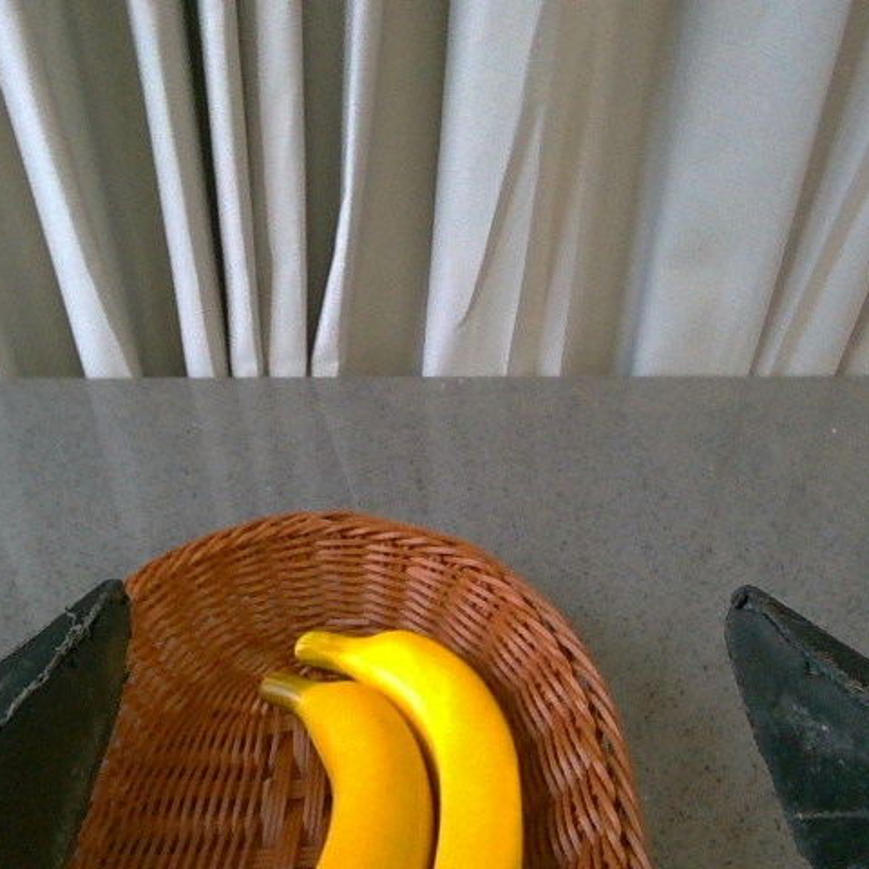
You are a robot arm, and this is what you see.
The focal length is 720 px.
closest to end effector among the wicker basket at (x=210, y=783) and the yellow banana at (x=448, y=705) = yellow banana
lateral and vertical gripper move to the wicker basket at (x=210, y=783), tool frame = left 8.0 cm, then down 22.4 cm
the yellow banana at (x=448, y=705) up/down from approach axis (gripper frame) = down 18.2 cm
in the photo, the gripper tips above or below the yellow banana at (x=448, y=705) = above
